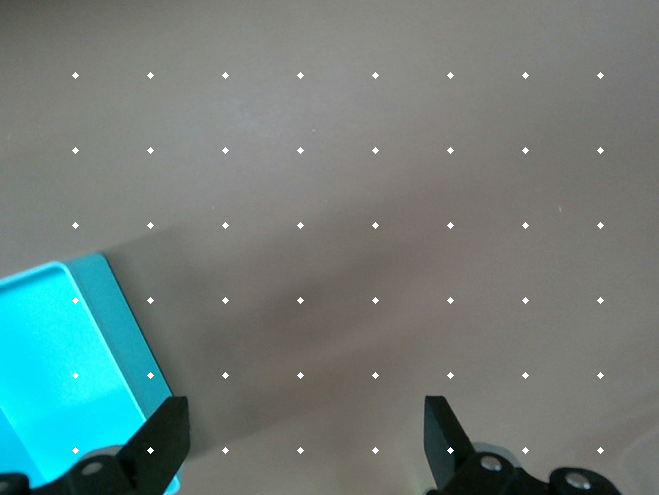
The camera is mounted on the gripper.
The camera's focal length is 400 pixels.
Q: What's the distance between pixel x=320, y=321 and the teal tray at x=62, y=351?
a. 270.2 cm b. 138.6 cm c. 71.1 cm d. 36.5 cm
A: d.
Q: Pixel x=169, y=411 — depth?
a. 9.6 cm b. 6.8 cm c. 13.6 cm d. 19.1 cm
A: c.
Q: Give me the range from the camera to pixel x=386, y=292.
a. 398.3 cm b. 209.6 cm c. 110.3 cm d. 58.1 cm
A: d.
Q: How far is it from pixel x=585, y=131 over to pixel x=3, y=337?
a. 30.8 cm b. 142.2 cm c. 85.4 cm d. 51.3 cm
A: c.
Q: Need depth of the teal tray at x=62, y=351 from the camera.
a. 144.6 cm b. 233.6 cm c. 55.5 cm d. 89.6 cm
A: c.
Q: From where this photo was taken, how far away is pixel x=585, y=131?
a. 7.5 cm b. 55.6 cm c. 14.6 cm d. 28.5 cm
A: b.
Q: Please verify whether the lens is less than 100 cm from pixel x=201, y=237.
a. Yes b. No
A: a.
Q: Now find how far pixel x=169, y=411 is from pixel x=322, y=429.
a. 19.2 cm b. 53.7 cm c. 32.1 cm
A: b.
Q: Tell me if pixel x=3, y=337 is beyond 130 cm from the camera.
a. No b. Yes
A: a.
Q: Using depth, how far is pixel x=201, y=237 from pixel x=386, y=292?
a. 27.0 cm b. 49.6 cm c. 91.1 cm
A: a.
